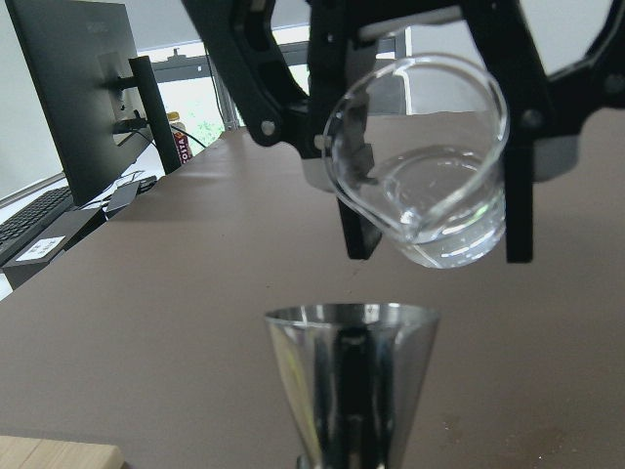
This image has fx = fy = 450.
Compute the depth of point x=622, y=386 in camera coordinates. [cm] 32.4 cm.
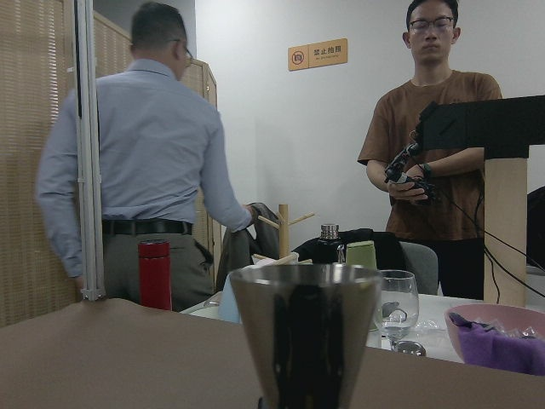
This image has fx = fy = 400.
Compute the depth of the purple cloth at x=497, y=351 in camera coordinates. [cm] 60.4 cm.
